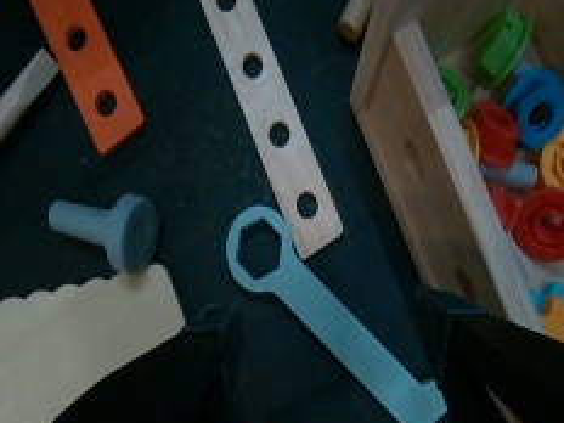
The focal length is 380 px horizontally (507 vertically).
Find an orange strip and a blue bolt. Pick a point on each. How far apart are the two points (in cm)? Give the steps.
Orange strip: pixel (86, 57), depth ≈ 22.2 cm
Blue bolt: pixel (103, 229), depth ≈ 19.3 cm
Difference across the image ≈ 8.2 cm
Depth difference = 22.2 − 19.3 = 2.9 cm
Straight-line distance = √(difference across the image² + depth difference²) = √(8.2² + 2.9²) = 8.7 cm
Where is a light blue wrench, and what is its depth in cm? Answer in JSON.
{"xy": [339, 334], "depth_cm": 21.1}
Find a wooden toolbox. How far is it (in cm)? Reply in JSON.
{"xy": [412, 125], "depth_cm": 17.0}
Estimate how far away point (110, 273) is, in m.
0.217
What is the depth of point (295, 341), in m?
0.214
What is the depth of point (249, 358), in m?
0.213
